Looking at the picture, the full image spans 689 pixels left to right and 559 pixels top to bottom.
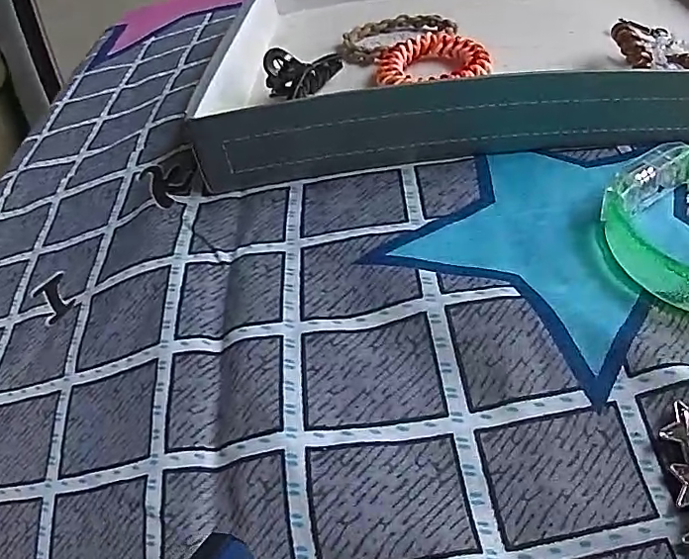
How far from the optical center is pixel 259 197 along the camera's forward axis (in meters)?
0.236

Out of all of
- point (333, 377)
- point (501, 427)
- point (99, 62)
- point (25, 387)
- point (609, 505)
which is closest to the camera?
point (609, 505)

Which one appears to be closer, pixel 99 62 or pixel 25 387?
pixel 25 387

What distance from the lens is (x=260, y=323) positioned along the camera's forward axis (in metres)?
0.186

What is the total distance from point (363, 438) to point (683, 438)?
0.268 ft

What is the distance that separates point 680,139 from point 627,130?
0.025 m

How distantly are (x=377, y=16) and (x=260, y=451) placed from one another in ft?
0.949

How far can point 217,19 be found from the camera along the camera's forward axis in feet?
1.383

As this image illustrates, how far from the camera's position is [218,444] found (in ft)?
0.528

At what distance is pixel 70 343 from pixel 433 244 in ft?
0.437

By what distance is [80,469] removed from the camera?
0.167m

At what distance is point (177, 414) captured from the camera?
17.0 cm

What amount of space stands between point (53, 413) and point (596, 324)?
0.572ft

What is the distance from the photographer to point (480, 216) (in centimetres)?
20.6

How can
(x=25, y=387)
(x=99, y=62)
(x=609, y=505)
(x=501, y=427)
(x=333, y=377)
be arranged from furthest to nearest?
(x=99, y=62) → (x=25, y=387) → (x=333, y=377) → (x=501, y=427) → (x=609, y=505)

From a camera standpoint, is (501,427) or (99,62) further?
(99,62)

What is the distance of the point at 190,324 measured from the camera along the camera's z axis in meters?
0.194

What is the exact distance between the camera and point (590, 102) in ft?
0.684

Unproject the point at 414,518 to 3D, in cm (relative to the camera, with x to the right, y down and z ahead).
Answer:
(1.5, 5.5, 13.3)

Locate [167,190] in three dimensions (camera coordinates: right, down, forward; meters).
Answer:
(-0.076, -0.038, 0.250)

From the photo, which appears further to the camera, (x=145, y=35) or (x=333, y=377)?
(x=145, y=35)

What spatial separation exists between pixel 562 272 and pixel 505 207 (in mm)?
38

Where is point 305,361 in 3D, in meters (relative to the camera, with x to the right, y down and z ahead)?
(-0.011, 0.023, 0.173)
